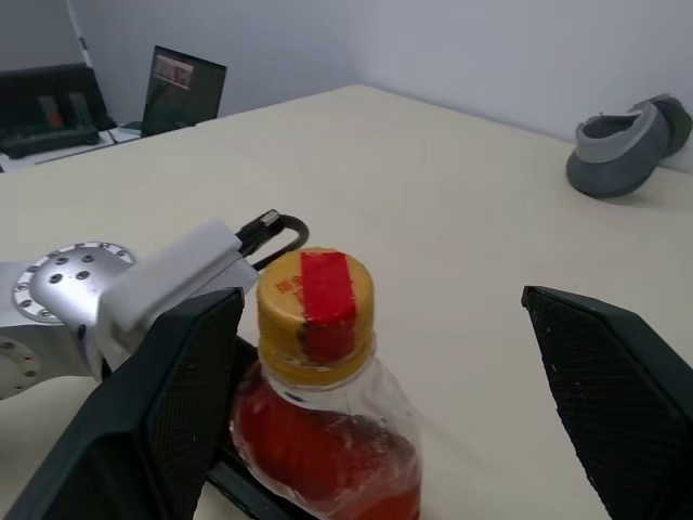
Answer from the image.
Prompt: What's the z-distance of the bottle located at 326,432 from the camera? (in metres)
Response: It's about 0.117 m away.

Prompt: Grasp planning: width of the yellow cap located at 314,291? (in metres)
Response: Something like 0.027 m.

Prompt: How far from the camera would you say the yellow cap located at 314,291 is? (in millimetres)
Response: Estimated at 101 mm.

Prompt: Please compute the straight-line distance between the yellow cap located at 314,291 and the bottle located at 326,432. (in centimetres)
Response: About 4.3 cm apart.

